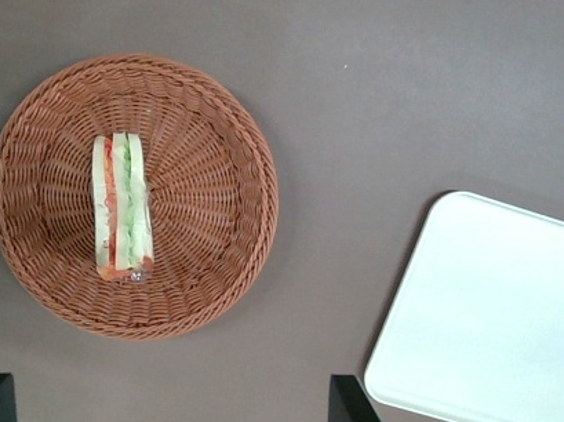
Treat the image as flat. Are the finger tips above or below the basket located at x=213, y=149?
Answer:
Below.
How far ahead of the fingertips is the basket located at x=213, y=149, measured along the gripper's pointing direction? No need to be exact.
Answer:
0.42 metres.
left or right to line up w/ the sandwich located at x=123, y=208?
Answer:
Left.
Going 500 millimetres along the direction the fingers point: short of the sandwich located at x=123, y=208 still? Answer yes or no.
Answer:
No.
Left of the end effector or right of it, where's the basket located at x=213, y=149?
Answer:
Right.
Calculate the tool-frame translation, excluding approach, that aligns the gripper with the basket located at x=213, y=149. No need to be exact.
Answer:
0.01 metres to the right / 0.05 metres up.
